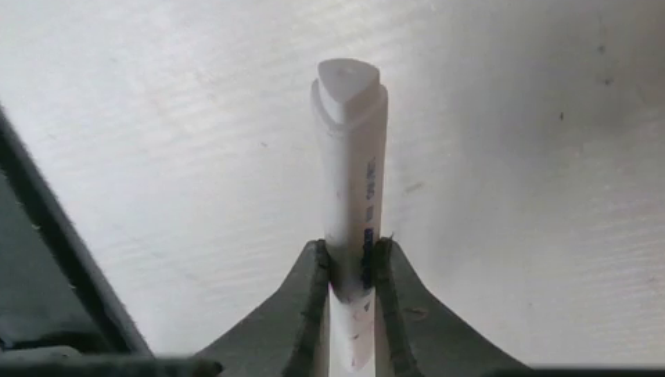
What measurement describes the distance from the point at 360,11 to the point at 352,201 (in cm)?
8.5

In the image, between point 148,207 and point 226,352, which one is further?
point 148,207

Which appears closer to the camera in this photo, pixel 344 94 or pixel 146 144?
pixel 344 94

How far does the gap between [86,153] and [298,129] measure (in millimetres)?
103

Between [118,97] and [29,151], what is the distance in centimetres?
6.3

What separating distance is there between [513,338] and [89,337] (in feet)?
0.733

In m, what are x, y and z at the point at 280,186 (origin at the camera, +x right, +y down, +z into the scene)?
(-0.019, -0.001, 0.228)

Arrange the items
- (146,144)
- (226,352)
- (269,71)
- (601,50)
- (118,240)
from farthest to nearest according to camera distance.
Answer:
(118,240) > (146,144) > (269,71) > (601,50) > (226,352)

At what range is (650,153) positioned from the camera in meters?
0.172

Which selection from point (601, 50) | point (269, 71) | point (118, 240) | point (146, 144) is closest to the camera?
point (601, 50)

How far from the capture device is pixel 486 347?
81 millimetres

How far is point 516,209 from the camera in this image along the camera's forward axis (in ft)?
0.644

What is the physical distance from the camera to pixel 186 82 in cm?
22.2

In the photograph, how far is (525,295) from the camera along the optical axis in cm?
21.0

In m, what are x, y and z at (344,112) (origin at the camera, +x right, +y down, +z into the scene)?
(0.002, -0.013, 0.101)

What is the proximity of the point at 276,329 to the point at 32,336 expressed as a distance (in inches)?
12.08

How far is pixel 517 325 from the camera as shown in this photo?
21.7cm

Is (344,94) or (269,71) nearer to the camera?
(344,94)

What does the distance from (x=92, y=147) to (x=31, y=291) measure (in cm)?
11.6

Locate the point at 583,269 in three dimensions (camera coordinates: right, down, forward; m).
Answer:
(0.084, 0.027, 0.197)

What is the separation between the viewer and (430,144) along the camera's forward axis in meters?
0.197

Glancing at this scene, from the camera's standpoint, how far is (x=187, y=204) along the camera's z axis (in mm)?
250

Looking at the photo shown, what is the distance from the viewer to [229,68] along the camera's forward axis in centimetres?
21.2
